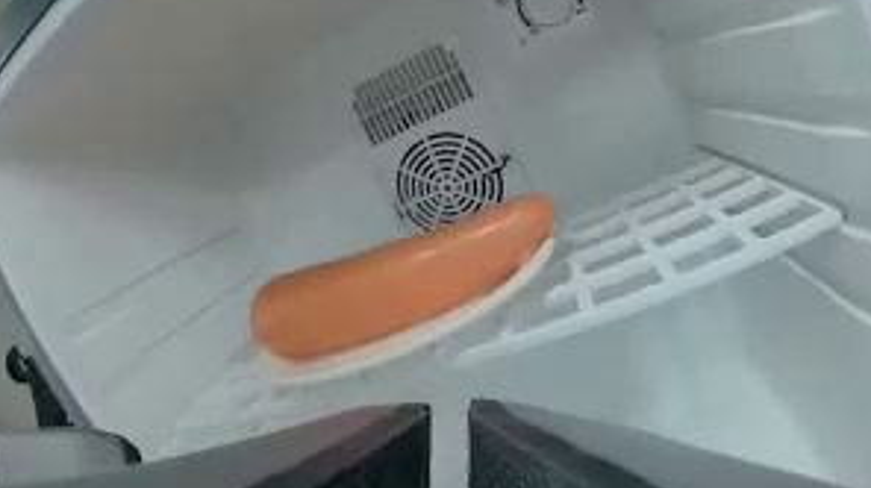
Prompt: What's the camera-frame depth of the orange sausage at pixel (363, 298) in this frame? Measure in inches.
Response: It's 8.4 inches away.

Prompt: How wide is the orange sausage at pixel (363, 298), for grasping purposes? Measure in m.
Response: The orange sausage at pixel (363, 298): about 0.042 meters.

